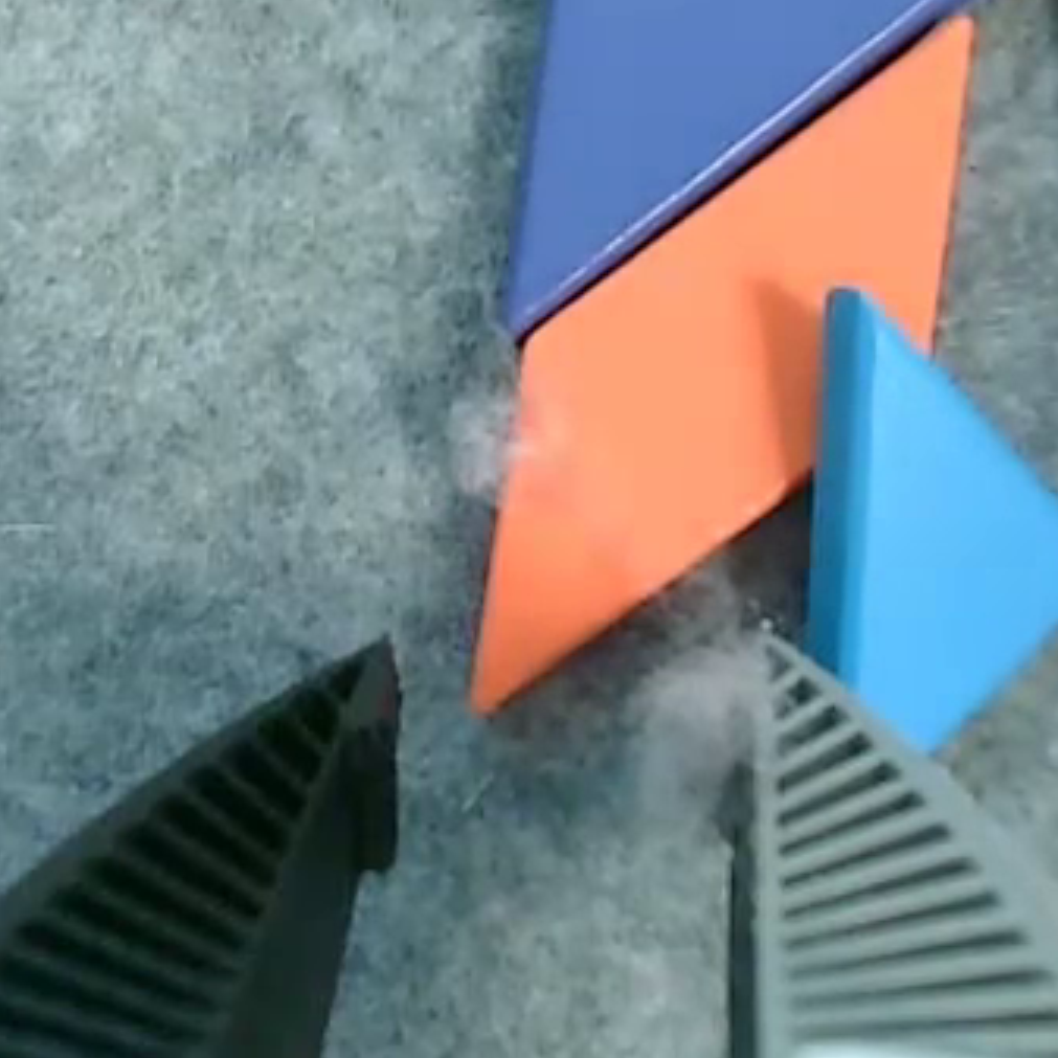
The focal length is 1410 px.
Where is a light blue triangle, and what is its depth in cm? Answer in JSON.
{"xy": [933, 532], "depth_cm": 11.5}
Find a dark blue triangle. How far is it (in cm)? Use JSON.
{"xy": [748, 14], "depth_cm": 12.7}
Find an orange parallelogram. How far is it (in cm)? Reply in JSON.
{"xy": [682, 434], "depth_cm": 12.5}
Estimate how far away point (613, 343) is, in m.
0.126
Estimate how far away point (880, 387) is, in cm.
11.3
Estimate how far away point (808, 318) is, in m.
0.124
